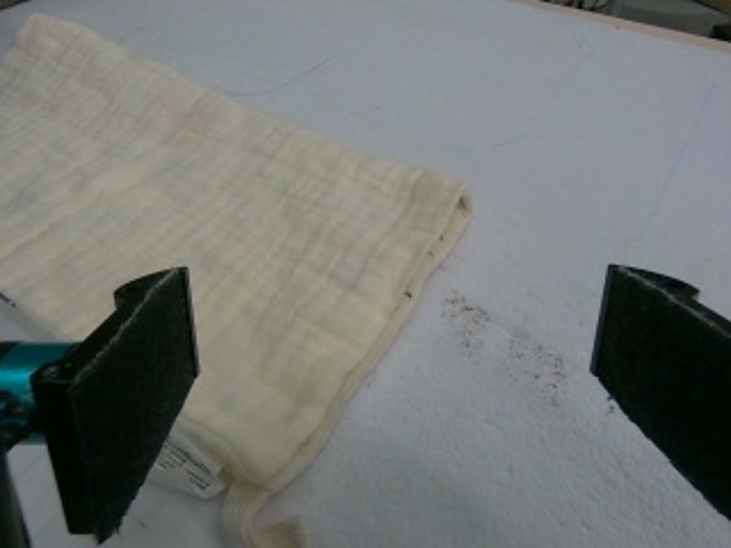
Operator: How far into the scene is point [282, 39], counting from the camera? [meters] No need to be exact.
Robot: 0.34 m
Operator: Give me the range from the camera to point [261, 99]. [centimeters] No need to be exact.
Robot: 28 cm
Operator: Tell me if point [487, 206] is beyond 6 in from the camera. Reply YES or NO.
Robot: YES
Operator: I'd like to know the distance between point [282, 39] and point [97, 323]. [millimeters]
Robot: 243 mm
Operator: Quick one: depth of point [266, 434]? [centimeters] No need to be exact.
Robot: 15 cm
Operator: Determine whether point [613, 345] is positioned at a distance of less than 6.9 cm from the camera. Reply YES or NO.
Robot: NO
